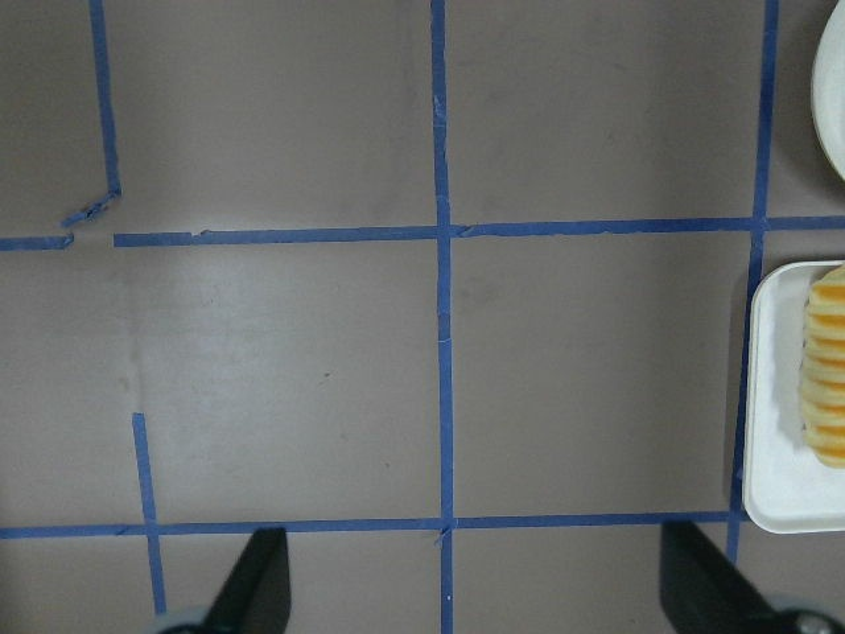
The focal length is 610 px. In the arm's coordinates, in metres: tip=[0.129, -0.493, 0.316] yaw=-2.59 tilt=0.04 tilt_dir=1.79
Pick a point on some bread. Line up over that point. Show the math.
Bread: at (823, 366)
Going straight down, the gripper lands at: (446, 339)
Gap right in the picture ~ 0.278 m
Gap up in the picture ~ -0.021 m
Picture right, in the arm's axes = (cos(yaw), sin(yaw)) = (cos(-2.59), sin(-2.59)) = (-0.852, -0.524)
Picture up, in the arm's axes = (-sin(yaw), cos(yaw)) = (0.524, -0.852)
Move = gap right * picture right + gap up * picture up = 0.278 * (-0.852, -0.524) + (-0.021) * (0.524, -0.852) = (-0.248, -0.128) m
Target = tip + move = (0.129, -0.493) + (-0.248, -0.128) = (-0.119, -0.621) m
Distance to move = sqrt((-0.248)**2 + (-0.128)**2) = 0.279 m
Lined up already (within 0.02 m)? 0.279 >= 0.02, so no
